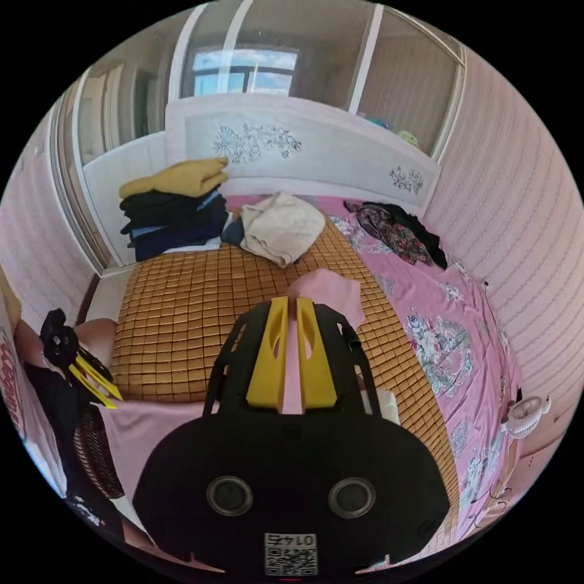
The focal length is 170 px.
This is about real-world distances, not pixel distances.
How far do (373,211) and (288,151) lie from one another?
58.9 cm

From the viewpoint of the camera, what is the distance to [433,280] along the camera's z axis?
76.6cm

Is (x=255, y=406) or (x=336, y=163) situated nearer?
(x=255, y=406)

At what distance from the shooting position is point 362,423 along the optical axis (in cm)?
4.4

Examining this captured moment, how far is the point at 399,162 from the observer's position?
2.660 feet

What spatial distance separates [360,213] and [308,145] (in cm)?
47.0

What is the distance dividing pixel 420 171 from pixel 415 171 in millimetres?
61

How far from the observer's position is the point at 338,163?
0.78 m

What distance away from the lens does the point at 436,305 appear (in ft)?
2.19

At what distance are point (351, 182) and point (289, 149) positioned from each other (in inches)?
17.14

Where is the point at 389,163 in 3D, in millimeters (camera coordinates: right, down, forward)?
(619, -880, 812)

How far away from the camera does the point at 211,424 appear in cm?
4.4

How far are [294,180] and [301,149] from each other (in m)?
0.17

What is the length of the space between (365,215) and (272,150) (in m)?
0.60

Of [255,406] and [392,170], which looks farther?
[392,170]

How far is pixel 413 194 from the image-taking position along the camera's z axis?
1032mm

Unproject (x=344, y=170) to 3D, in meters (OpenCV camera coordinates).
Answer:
(0.288, -0.742, 0.810)

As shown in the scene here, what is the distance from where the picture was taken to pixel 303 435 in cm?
4.3

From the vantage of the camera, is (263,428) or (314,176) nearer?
(263,428)

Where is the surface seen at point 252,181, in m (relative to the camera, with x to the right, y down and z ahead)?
(-0.218, -0.590, 0.738)

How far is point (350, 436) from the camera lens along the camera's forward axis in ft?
0.14
